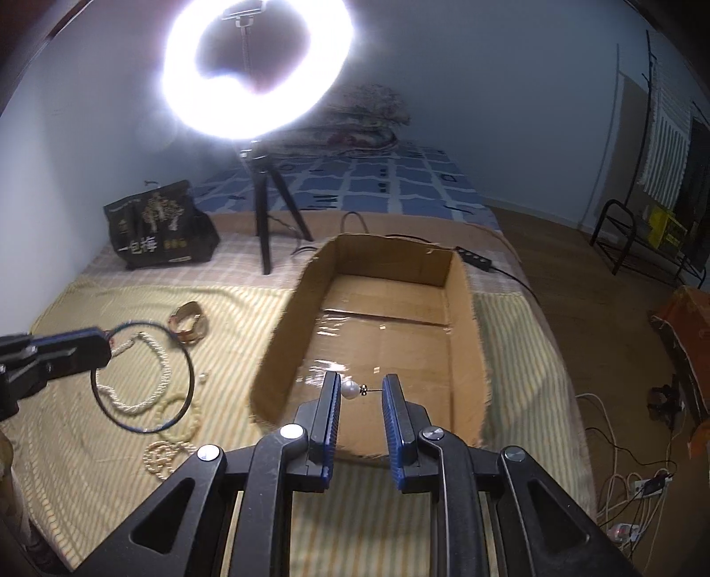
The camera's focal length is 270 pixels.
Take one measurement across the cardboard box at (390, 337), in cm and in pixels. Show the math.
Physical span: about 18.5 cm
Edge pixels: (277, 326), (480, 346)
Span in the image = sqrt((480 - 277)^2 + (346 - 326)^2) = 204 px
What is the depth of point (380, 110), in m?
0.826
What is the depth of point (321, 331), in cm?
30.7
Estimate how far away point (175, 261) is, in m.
0.413
